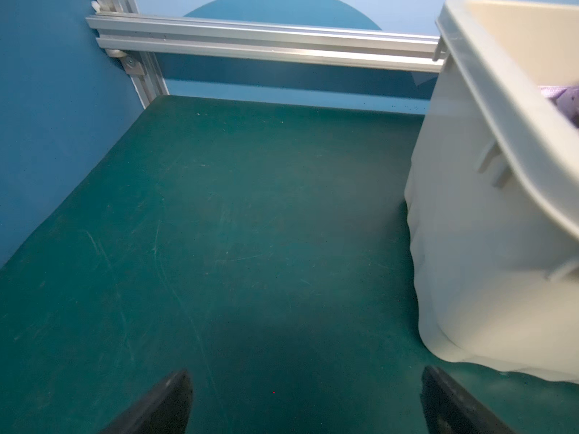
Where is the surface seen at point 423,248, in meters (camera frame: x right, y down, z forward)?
(0.098, 0.022, 0.169)

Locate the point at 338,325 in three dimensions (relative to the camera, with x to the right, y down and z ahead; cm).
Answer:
(3.5, 7.2, 16.6)

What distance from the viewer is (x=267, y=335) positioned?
0.165 metres

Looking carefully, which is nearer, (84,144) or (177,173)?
(177,173)

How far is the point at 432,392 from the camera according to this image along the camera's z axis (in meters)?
0.076

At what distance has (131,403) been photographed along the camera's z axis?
0.144 m

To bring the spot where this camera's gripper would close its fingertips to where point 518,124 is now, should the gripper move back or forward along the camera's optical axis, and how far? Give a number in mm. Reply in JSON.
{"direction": "back", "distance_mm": 20}

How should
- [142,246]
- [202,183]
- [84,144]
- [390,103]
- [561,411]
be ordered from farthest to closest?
[390,103], [84,144], [202,183], [142,246], [561,411]

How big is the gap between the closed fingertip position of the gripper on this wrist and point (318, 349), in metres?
0.072

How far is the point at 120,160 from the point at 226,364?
0.244m

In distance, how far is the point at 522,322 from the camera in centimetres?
9.1

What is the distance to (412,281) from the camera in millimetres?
184

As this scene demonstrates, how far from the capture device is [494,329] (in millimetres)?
100

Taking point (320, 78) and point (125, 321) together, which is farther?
point (320, 78)

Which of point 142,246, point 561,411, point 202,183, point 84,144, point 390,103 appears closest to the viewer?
point 561,411

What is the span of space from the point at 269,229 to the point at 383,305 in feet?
0.365

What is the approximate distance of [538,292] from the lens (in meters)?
0.077

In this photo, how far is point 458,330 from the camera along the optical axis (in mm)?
116

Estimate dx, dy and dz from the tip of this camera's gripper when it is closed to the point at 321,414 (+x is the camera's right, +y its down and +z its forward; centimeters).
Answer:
(1.3, 5.3, 4.4)

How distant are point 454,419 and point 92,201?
0.307 m

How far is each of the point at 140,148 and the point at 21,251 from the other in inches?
5.50

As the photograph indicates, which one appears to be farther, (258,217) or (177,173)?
(177,173)

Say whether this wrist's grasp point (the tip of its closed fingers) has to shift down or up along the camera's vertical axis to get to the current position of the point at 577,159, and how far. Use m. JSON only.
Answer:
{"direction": "up", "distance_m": 0.069}

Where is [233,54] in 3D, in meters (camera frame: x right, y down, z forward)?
(-0.069, -0.187, 0.317)

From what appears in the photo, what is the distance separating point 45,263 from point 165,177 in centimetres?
11.5

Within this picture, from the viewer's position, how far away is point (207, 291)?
0.186m

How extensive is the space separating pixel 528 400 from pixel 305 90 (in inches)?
14.59
